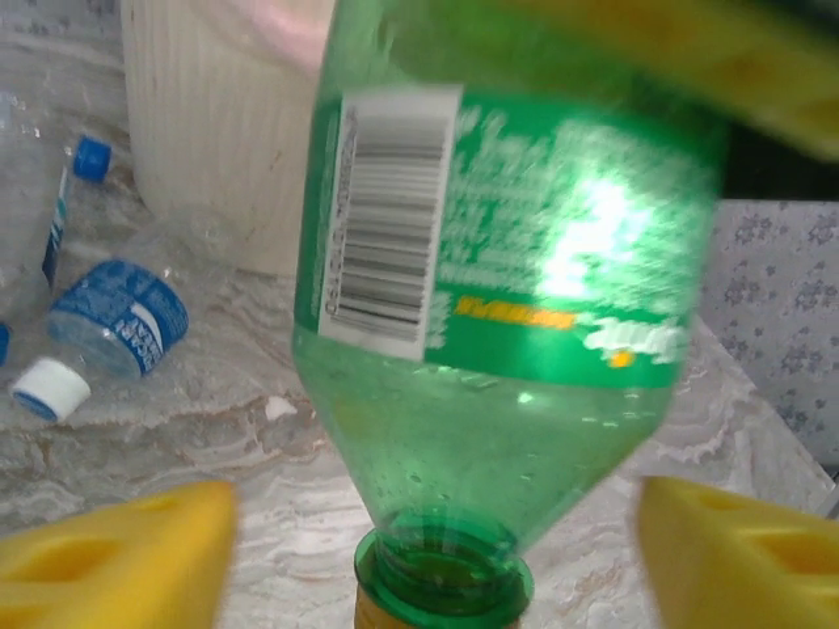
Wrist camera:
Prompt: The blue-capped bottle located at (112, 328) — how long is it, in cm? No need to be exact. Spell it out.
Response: seventeen centimetres

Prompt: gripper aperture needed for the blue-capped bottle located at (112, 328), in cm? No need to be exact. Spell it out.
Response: six centimetres

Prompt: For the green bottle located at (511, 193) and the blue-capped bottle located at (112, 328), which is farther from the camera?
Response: the blue-capped bottle

